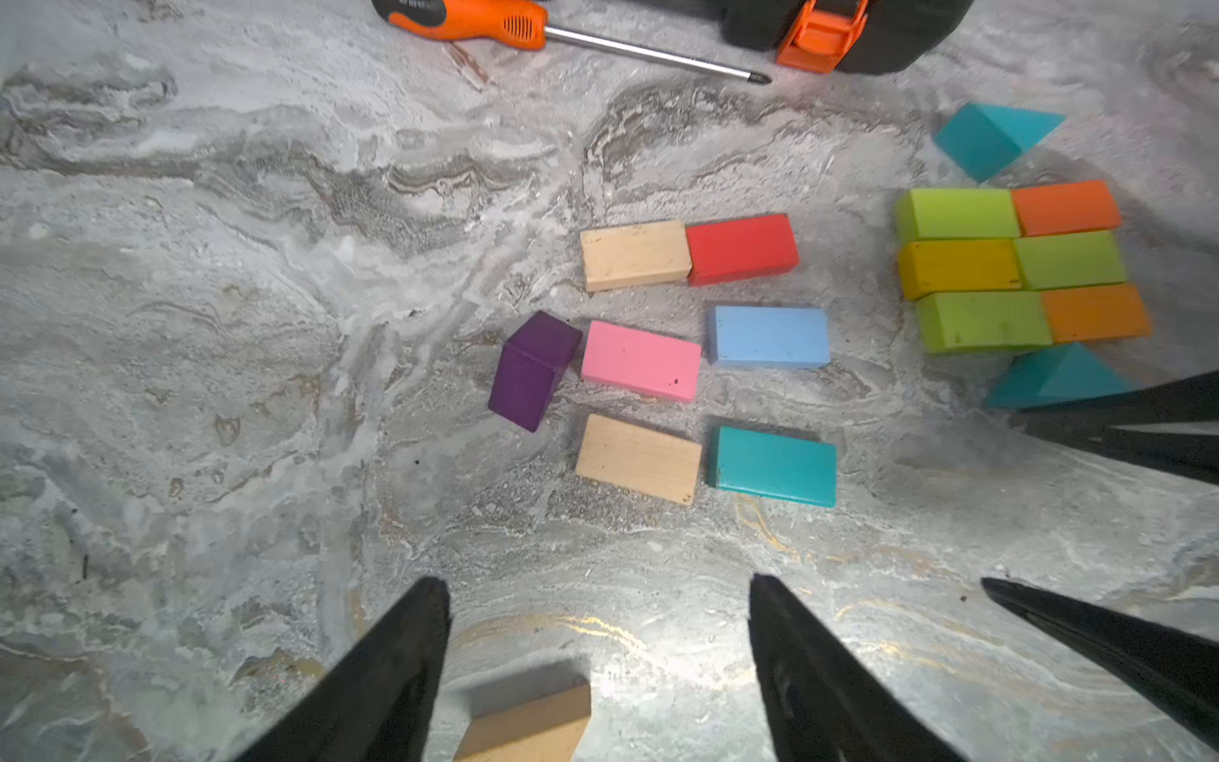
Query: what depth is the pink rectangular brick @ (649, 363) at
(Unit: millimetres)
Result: roughly 223 millimetres
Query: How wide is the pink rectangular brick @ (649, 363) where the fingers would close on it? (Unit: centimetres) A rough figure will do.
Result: roughly 3 centimetres
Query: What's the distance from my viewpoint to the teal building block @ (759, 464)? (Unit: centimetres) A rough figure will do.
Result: roughly 21 centimetres
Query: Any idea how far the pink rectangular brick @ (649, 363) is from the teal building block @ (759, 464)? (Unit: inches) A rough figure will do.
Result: roughly 3 inches
